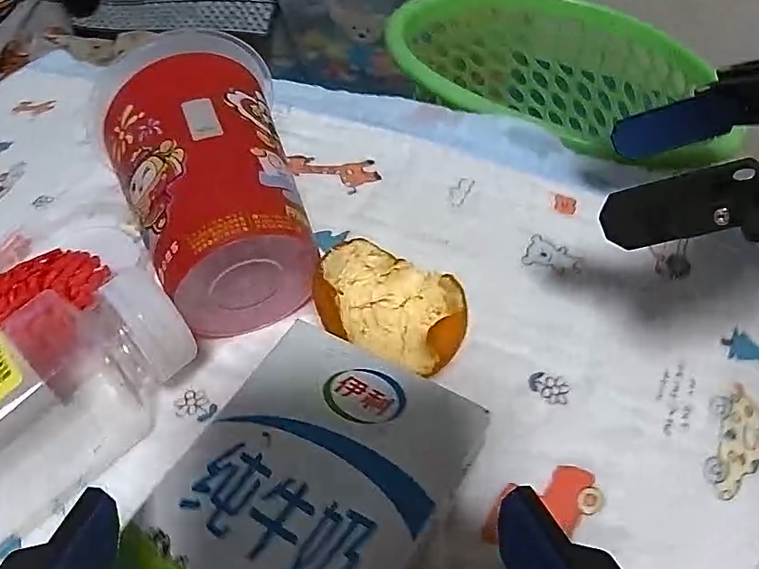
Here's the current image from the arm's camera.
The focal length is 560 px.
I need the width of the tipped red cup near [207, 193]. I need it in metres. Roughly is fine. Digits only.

0.06

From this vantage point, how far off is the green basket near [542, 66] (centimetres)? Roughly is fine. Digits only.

44

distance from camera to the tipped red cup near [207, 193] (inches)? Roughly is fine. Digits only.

7

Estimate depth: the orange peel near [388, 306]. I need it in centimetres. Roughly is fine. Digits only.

19

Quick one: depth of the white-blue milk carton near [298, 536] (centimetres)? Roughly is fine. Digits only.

13

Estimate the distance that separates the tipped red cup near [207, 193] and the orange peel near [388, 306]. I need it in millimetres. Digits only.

71

